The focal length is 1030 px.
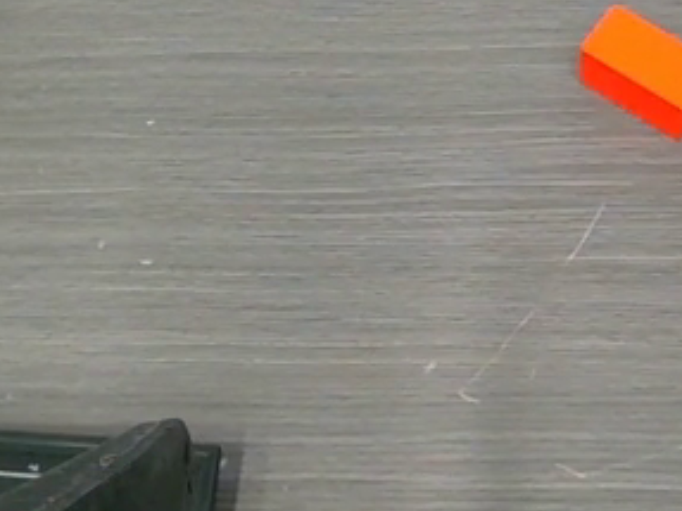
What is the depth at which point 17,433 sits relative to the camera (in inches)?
15.80

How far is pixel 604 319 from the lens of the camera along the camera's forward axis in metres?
0.388

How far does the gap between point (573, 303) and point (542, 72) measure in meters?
0.104

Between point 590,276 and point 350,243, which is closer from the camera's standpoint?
point 590,276

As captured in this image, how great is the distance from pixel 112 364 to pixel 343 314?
0.307 ft

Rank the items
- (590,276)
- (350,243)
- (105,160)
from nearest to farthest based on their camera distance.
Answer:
(590,276) < (350,243) < (105,160)

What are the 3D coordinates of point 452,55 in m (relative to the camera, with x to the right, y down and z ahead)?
(0.049, -0.085, 0.445)

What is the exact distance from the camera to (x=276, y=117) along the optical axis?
1.478 ft

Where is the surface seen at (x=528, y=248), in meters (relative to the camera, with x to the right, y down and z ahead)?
(0.076, -0.003, 0.405)

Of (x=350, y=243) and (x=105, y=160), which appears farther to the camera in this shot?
(x=105, y=160)

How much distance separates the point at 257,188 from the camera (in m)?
0.439

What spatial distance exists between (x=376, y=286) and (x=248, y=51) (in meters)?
0.126

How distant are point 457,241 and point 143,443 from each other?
11.16 inches

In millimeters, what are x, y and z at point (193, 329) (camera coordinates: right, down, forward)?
(-56, 30, 421)

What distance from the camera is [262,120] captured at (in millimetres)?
451

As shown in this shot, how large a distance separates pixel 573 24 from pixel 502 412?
17.2cm

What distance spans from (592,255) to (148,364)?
18.1 cm

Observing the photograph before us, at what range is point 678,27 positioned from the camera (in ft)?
1.408

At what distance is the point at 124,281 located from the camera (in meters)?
0.435

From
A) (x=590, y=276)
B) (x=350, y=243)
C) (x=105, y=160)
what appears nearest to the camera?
(x=590, y=276)

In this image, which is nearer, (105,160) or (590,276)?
(590,276)

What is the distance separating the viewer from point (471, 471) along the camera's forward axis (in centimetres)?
37.7

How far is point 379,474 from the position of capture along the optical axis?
0.384 m
